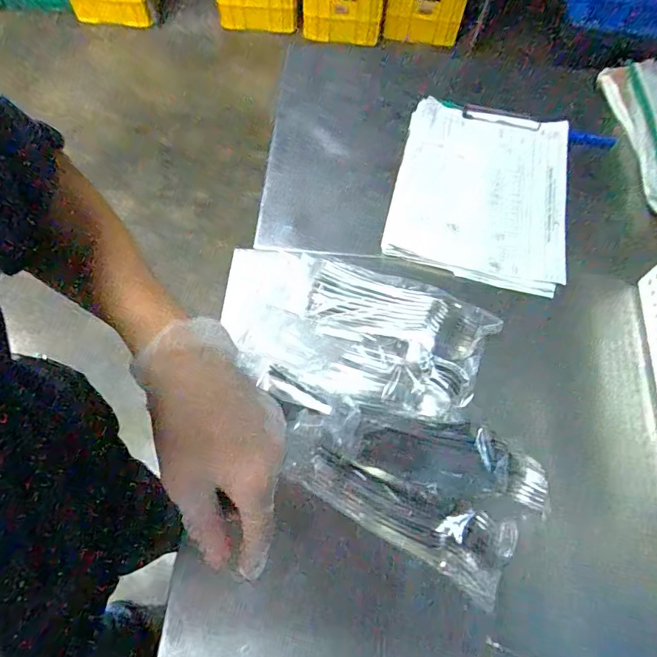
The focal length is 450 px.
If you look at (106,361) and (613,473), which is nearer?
(613,473)

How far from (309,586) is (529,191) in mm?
566

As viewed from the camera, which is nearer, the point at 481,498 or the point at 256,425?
the point at 256,425

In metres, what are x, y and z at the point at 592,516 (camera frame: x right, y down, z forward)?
(0.272, 0.194, 0.462)

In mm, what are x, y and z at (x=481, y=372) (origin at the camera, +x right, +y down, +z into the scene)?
(170, 49, 499)

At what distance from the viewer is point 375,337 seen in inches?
20.53

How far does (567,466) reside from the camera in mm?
473

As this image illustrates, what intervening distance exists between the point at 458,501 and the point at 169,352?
31.6 centimetres

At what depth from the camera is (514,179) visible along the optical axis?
0.63 m

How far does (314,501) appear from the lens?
448 millimetres

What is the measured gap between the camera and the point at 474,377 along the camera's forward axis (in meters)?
0.49

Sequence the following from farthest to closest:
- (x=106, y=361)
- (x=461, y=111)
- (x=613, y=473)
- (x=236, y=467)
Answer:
(x=461, y=111) > (x=106, y=361) > (x=613, y=473) > (x=236, y=467)

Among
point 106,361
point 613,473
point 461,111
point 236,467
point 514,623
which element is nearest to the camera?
point 236,467

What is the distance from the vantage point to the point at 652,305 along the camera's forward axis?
1.755 feet

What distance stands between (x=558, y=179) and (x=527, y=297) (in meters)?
0.20

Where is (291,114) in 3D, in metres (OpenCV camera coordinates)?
(-0.056, -0.325, 0.679)

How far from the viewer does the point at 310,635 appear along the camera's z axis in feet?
1.36

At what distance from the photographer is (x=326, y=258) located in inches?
22.53

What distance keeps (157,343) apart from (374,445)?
0.26 meters

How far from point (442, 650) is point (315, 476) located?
7.41 inches

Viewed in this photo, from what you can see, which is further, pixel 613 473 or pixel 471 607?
pixel 613 473

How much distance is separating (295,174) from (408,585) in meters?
0.54

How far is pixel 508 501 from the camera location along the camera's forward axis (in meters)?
0.43
